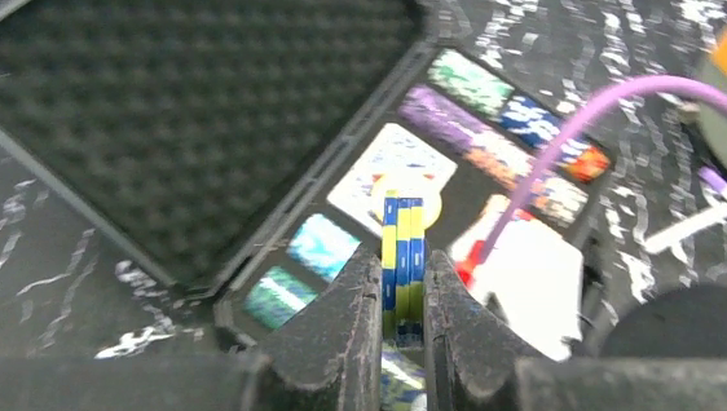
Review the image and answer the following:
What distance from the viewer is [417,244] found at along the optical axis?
132 mm

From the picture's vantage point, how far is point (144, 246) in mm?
389

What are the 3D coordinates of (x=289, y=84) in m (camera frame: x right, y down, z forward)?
(-0.059, -0.097, 0.453)

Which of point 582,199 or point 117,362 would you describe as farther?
point 582,199

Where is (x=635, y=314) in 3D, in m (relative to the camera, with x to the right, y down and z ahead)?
(0.088, 0.035, 0.173)

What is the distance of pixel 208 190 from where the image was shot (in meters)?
0.418

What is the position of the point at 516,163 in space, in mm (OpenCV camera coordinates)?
(131, -36, 468)

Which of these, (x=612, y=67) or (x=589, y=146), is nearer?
(x=589, y=146)

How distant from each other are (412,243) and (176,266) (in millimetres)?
308

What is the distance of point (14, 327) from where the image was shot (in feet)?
1.395

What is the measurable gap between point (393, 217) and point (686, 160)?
56.7 cm

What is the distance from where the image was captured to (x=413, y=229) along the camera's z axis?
133 millimetres

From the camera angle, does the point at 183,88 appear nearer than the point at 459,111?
Yes

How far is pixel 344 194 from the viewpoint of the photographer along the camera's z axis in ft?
1.449

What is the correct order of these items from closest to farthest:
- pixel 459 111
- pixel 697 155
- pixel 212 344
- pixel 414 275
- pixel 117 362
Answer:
pixel 117 362
pixel 414 275
pixel 212 344
pixel 459 111
pixel 697 155

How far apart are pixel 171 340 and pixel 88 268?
8.6cm

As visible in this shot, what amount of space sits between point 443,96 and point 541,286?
29.2 cm

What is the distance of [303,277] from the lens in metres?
0.415

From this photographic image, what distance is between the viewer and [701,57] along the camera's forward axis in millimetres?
646

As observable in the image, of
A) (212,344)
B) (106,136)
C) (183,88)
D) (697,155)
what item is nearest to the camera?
(106,136)

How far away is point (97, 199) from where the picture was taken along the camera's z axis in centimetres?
37.2

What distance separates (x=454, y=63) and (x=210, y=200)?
0.810ft

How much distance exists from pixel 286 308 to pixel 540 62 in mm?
396
